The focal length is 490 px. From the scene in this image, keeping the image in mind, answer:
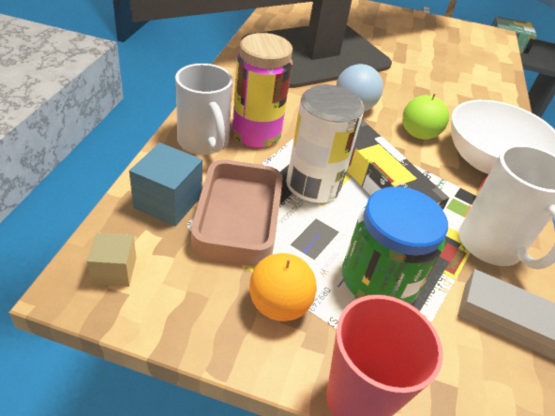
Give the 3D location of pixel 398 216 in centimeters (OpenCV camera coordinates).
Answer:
(10.5, 0.8, 42.8)

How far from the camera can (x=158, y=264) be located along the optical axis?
48.1 cm

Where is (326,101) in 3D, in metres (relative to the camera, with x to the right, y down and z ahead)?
(0.050, -0.109, 0.498)

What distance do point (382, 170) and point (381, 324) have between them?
22.4cm

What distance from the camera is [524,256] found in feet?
1.663

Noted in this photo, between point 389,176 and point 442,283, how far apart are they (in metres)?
0.129

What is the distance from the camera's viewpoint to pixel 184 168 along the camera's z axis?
50.3 centimetres

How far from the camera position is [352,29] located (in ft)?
2.920

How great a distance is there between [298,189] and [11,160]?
48.10 inches

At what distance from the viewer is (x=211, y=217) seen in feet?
1.732

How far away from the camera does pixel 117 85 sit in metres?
1.942

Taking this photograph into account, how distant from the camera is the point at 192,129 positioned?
580 mm

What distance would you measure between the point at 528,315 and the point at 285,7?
2.379ft

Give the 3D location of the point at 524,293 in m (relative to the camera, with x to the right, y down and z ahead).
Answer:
(0.235, 0.082, 0.480)

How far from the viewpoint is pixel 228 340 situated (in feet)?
1.421

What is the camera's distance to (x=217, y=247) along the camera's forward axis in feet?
1.566
